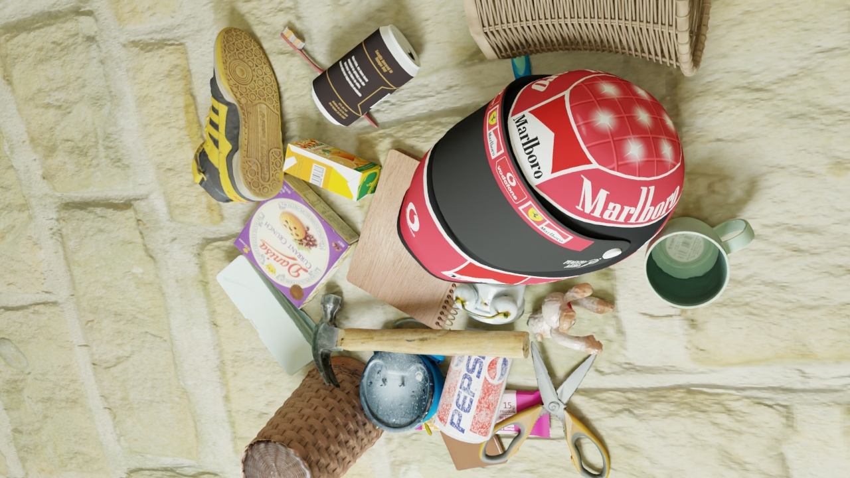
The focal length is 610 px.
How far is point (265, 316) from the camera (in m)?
0.910
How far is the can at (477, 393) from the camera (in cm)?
81.1
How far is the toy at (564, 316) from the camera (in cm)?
76.1
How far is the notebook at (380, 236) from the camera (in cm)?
83.1
